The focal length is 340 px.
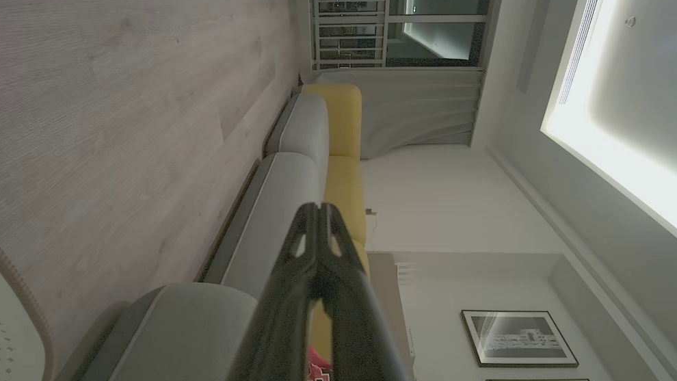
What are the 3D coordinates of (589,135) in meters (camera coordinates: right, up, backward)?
(2.236, 0.496, -2.973)

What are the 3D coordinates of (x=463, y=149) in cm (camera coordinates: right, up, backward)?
(154.6, 51.8, -418.0)

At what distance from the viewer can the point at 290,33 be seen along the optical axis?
2.977 metres

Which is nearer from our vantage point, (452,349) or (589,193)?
(452,349)

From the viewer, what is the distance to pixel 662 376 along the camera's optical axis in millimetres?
1887

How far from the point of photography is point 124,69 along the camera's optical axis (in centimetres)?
72.4

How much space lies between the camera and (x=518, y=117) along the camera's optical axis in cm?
364.5

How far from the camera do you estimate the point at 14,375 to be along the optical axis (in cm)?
36.8

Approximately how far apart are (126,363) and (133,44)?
68.4 cm

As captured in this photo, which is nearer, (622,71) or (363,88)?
(622,71)

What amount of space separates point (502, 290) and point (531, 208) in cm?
89.0

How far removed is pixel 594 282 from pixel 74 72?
10.162 feet

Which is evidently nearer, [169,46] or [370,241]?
[169,46]

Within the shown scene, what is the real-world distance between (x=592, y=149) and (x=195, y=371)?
11.236ft

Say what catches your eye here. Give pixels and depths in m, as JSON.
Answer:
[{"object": "ceiling light strip", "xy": [615, 150], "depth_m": 2.678}]

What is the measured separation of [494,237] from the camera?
2.782m

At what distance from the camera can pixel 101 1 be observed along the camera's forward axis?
0.637 meters

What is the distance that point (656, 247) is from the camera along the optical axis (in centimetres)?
223.8
